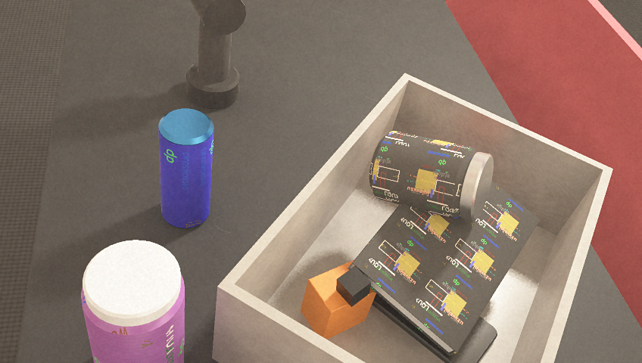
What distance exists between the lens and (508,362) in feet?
2.04

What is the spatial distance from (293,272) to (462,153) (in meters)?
0.22

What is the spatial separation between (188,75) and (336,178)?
0.29 metres

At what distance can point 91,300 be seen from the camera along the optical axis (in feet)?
1.42

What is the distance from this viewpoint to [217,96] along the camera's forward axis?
803mm

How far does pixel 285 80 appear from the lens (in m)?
0.89

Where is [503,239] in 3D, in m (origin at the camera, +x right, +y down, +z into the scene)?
(0.188, 0.059, 0.627)

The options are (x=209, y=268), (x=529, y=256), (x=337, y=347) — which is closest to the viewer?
(x=337, y=347)

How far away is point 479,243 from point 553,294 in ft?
0.27

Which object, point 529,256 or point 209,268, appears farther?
point 529,256

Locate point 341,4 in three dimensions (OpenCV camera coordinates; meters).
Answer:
(0.036, -0.311, 1.069)

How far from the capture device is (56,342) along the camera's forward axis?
1.841ft

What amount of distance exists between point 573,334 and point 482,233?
16.2 cm

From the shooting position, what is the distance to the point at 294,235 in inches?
23.38

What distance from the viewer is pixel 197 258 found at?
65.1 cm

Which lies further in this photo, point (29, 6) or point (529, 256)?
point (29, 6)

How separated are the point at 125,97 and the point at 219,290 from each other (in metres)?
0.41

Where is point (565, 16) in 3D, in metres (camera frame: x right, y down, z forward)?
(0.424, -0.286, 1.058)

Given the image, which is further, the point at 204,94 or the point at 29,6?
the point at 29,6

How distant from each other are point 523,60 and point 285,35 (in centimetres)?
49.6

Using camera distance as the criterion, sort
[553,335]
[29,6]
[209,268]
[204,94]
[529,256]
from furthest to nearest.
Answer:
[29,6] > [204,94] > [529,256] > [209,268] > [553,335]

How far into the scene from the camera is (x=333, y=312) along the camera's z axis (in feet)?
1.86

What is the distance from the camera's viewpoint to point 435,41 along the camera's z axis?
1034 mm
